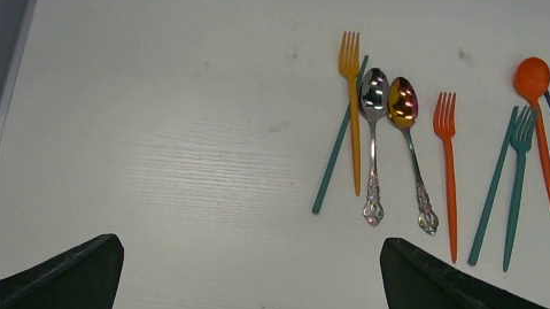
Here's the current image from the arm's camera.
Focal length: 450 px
Comparing the teal fork at pixel (519, 176) with the gold spoon at pixel (403, 107), the fingertips are nearer to the gold spoon.
In the gripper's forward direction, the gap from the tips to the orange fork at pixel (350, 95) measures 29.9 centimeters.
From the end effector fingertips to the silver spoon at pixel (373, 101) it is 34.8 centimeters.
